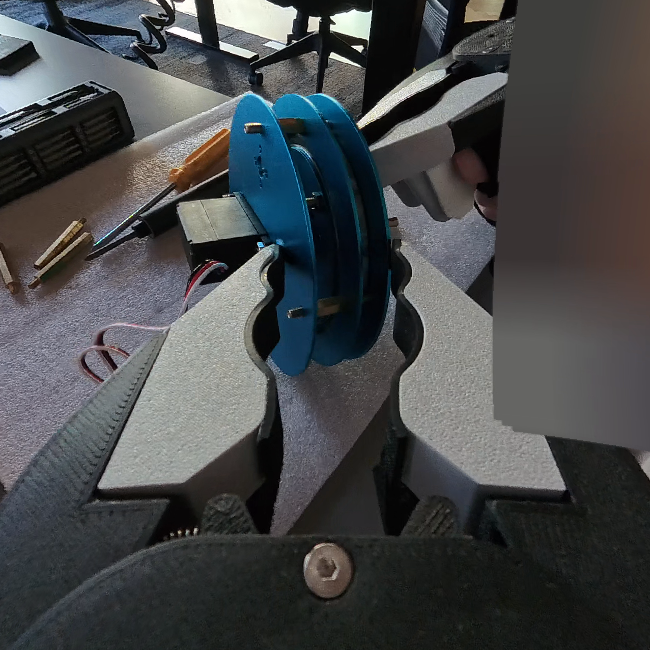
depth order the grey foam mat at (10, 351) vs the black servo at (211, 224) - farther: the grey foam mat
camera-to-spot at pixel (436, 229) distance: 28 centimeters
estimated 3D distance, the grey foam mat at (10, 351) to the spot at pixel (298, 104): 19 centimeters
